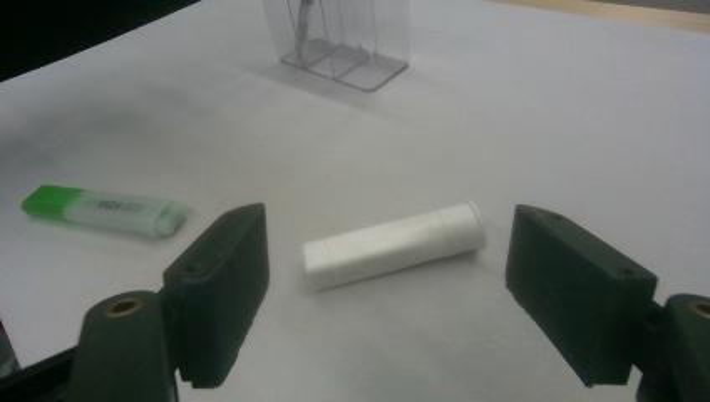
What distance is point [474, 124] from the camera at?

The camera is 26.5 cm from point [474, 124].

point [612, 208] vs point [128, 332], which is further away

Point [612, 208], by depth.

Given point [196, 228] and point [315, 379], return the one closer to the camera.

Point [315, 379].

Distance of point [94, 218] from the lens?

The camera is 23.1 cm from point [94, 218].

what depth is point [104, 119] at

Depth: 33.6 cm.

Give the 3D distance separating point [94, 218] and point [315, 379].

Straight line: 17.9 cm.

